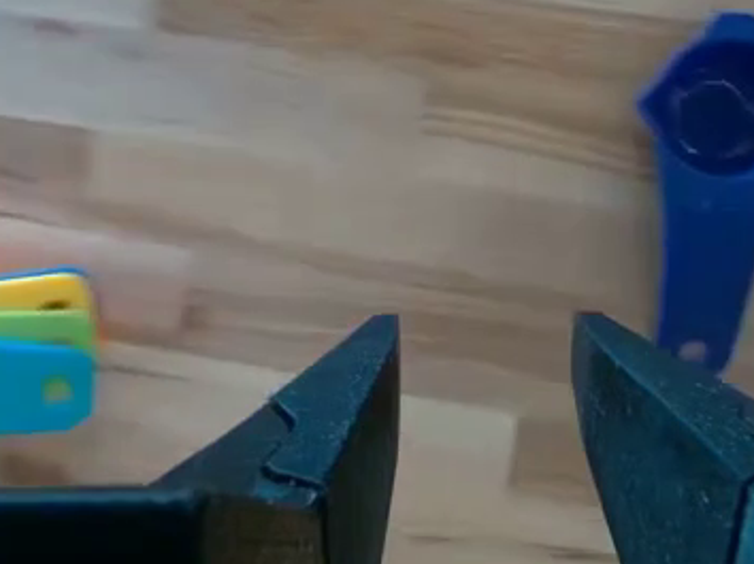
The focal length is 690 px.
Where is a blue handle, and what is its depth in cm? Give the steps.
Position in the image: (720, 105)
Endpoints: (658, 315), (752, 17)
Apparent size = sqrt((752 - 658)^2 + (315 - 17)^2) = 312 px
Real size ≈ 11.4 cm
Distance = focal length * real size / apparent size = 690 * 11.4 / 312 = 25.2 cm
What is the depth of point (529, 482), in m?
0.28
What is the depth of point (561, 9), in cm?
27.5
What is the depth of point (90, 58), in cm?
29.4
